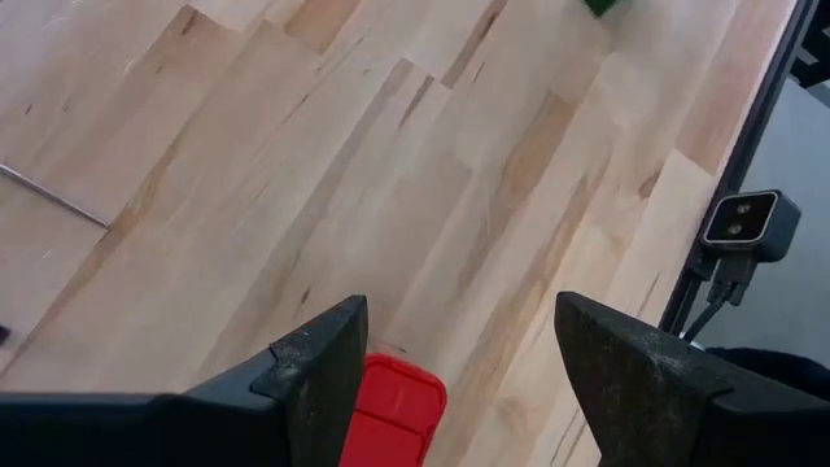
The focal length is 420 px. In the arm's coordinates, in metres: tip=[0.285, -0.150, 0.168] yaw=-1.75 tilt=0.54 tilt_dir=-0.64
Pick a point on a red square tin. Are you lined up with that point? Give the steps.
Red square tin: pixel (394, 409)
Where the gripper would land: (366, 299)
Error right in the picture ≈ 0.004 m
Error up in the picture ≈ -0.049 m
Picture right, in the arm's axes = (cos(yaw), sin(yaw)) = (cos(-1.75), sin(-1.75)) = (-0.178, -0.984)
Picture up, in the arm's axes = (-sin(yaw), cos(yaw)) = (0.984, -0.178)
Move = error right × picture right + error up × picture up = 0.004 × (-0.178, -0.984) + (-0.049) × (0.984, -0.178) = (-0.049, 0.005) m
Goal = tip + move = (0.285, -0.150) + (-0.049, 0.005) = (0.236, -0.145) m
Distance to move = √((-0.049)² + 0.005²) = 0.049 m
Lined up (within 0.02 m)? 0.049 ≥ 0.02, so no
